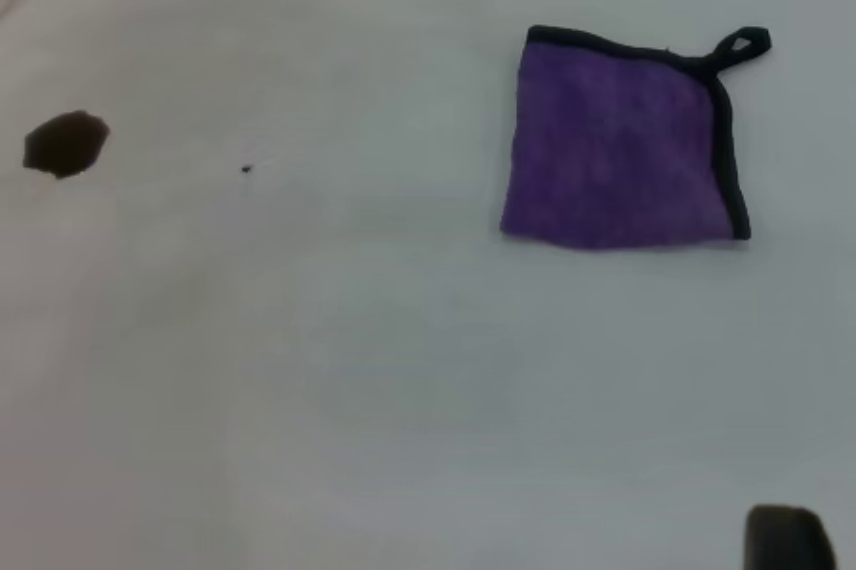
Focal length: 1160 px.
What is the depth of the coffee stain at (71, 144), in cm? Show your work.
Actual size ≈ 3.7 cm
Edges: (31, 131), (98, 154)
Size in the image = √((98 − 31)² + (154 − 131)²) = 71 px
Distance from the camera = focal length × actual size ÷ size in the image = 1160 × 3.7 ÷ 71 = 60.5 cm
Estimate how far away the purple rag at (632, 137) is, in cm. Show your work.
Actual size ≈ 10.8 cm
Edges: (514, 136), (733, 138)
Size in the image = √((733 − 514)² + (138 − 136)²) = 219 px
Distance from the camera = focal length × actual size ÷ size in the image = 1160 × 10.8 ÷ 219 = 57.2 cm
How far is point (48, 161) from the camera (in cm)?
56.9
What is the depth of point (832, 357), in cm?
51.7
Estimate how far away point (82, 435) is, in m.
0.498
